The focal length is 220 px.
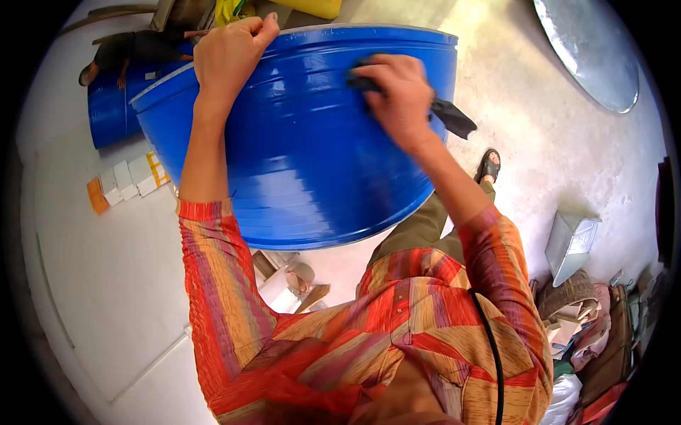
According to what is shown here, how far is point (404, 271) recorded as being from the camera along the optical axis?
0.477 meters

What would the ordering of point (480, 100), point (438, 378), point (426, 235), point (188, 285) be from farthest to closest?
1. point (480, 100)
2. point (426, 235)
3. point (188, 285)
4. point (438, 378)

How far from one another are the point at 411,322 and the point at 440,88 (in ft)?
1.777

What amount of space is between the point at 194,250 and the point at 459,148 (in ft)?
3.778

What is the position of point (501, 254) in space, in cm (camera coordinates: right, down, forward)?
(22.3, 5.7, 23.7)

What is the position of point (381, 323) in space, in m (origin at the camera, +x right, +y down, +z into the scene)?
(0.048, 0.127, 0.225)

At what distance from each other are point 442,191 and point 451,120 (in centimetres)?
15.5

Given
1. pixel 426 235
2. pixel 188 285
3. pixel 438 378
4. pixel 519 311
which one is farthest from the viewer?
pixel 426 235

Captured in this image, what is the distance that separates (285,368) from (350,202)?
1.226ft

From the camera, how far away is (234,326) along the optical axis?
185 millimetres

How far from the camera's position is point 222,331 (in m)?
0.174

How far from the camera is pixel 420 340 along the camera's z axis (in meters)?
0.201

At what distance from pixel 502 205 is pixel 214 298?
1346mm

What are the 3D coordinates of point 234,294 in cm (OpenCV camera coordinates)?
(-12.2, 9.4, 21.9)

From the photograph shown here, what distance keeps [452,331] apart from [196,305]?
286mm

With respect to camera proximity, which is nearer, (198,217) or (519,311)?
(519,311)

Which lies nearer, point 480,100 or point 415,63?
point 415,63

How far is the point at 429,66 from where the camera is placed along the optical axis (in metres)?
0.426

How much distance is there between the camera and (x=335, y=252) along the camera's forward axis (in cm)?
185.7

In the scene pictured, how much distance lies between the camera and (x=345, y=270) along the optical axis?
1891 millimetres

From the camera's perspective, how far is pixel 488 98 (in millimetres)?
774

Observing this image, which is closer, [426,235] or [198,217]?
[198,217]

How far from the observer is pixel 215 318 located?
0.181 m
